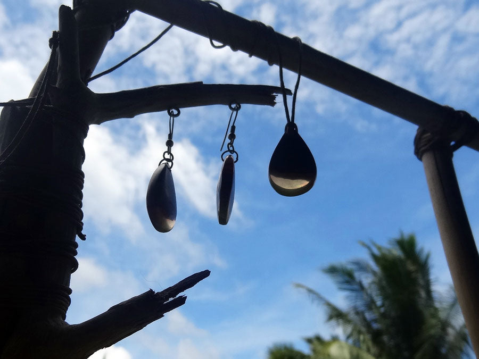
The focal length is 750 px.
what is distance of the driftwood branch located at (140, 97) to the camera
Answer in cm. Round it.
36cm

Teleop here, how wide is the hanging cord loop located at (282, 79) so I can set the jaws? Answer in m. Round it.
0.01m

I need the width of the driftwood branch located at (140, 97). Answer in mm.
12mm

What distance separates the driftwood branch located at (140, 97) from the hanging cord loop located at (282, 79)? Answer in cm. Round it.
8cm

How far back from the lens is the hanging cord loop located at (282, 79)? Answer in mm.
390mm

